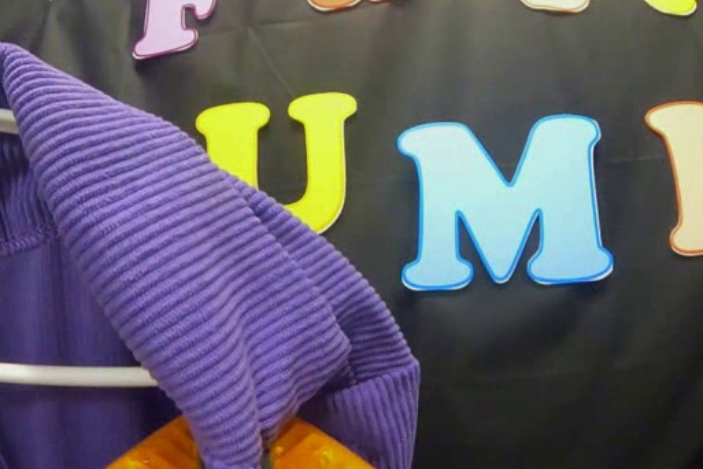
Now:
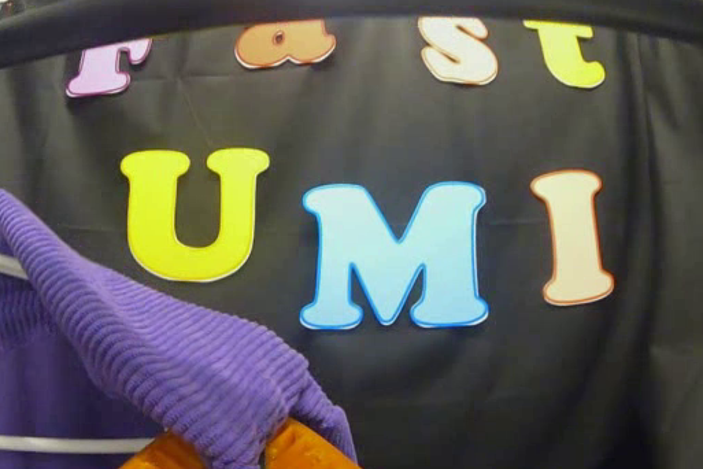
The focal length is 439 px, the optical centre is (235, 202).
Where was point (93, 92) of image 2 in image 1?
[161, 51]
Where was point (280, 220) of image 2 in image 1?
[374, 169]
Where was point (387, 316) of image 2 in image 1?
[501, 272]
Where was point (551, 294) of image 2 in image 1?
[678, 242]
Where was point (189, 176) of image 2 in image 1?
[271, 127]
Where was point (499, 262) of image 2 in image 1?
[620, 206]
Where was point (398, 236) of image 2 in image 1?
[507, 179]
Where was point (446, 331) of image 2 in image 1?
[566, 288]
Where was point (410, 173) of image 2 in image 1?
[514, 108]
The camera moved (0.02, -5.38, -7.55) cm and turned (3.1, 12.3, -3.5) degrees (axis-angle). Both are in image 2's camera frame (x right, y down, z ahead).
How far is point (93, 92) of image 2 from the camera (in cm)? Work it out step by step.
Match in image 1: (161, 51)
Lens distortion: too large to triangulate
Estimated depth: about 97.5 cm
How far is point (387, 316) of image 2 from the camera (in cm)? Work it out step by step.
Match in image 1: (501, 272)
Lens distortion: too large to triangulate
Estimated depth: about 75.2 cm
